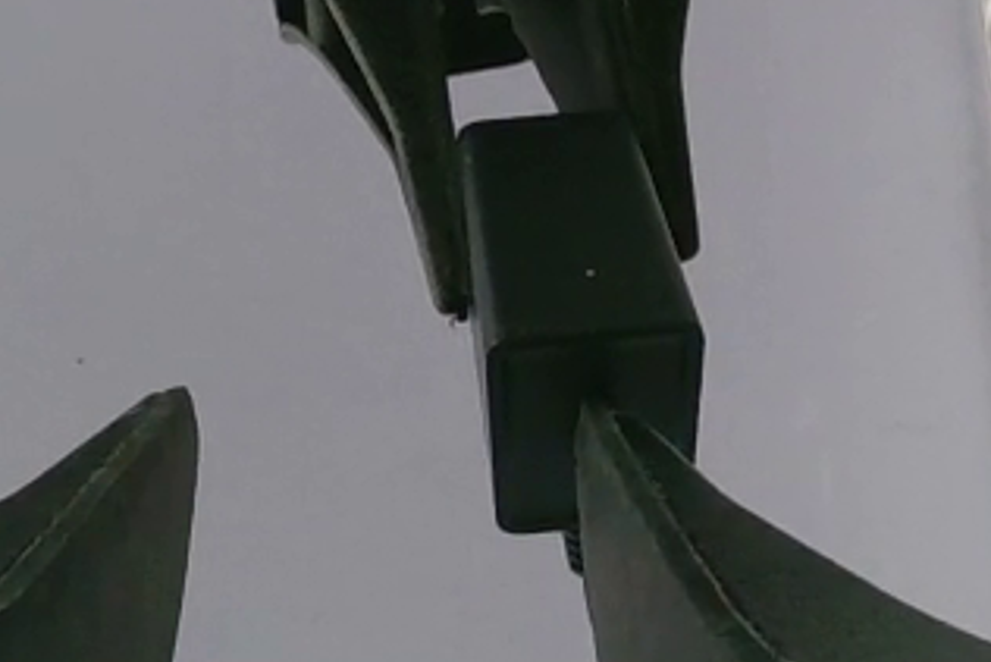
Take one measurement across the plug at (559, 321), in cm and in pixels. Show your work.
True size ≈ 2.6 cm
Endpoints: (475, 331), (690, 307)
Apparent size = sqrt((690 - 475)^2 + (331 - 307)^2) = 216 px
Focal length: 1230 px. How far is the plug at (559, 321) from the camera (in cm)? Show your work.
Distance = focal length * true size / apparent size = 1230 * 2.6 / 216 = 14.8 cm
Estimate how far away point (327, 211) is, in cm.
64.7
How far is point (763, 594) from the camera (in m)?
0.087
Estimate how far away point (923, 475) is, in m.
0.654
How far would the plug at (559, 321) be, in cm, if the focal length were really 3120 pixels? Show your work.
Distance = focal length * true size / apparent size = 3120 * 2.6 / 216 = 37.6 cm
